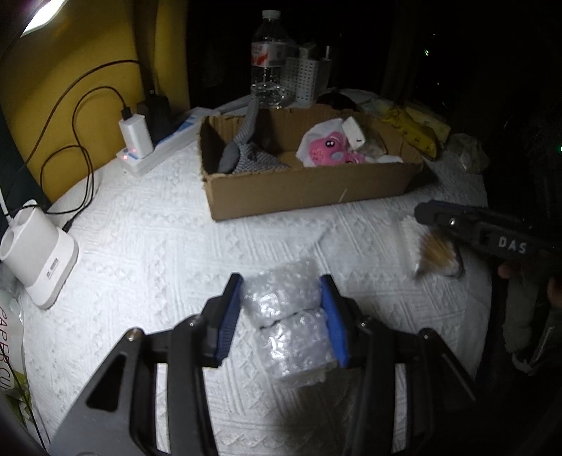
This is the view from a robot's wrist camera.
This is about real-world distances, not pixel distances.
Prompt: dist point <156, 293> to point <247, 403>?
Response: About 12.2 centimetres

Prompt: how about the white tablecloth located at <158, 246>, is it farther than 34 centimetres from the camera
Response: No

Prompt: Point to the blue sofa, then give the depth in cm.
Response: I don't see a blue sofa.

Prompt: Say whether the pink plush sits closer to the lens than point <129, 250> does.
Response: No

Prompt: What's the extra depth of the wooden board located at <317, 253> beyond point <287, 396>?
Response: I can't find the wooden board in this picture.

